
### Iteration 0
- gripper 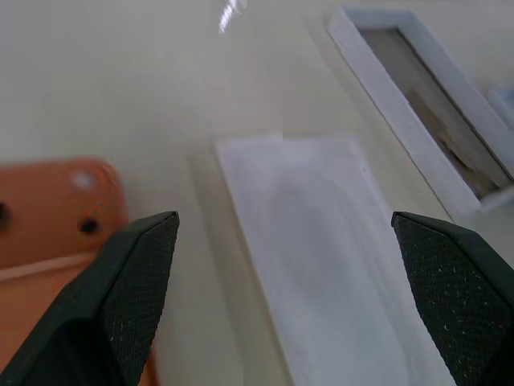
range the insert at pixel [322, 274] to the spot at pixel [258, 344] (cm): 5
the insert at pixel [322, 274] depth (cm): 17

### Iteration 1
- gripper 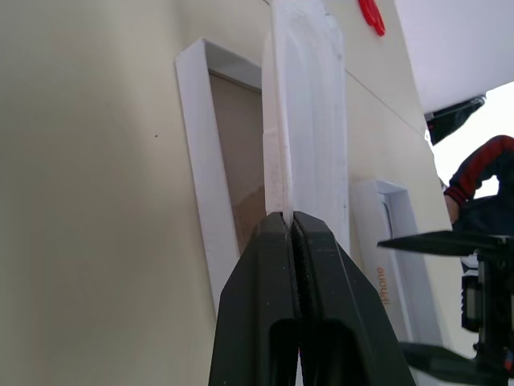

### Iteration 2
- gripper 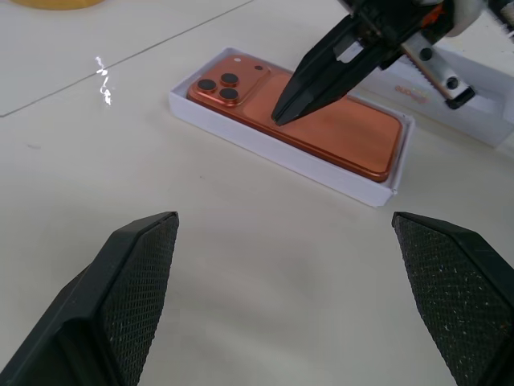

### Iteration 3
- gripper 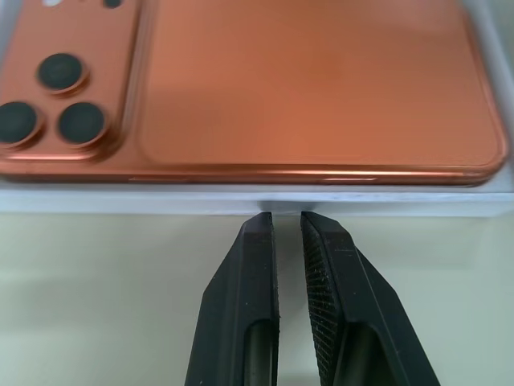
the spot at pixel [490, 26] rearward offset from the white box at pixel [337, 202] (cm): 2
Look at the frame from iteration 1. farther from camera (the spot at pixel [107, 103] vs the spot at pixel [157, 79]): spot at pixel [157, 79]
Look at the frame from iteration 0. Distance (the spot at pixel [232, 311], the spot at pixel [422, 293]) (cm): 9
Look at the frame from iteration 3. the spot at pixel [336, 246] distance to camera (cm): 7
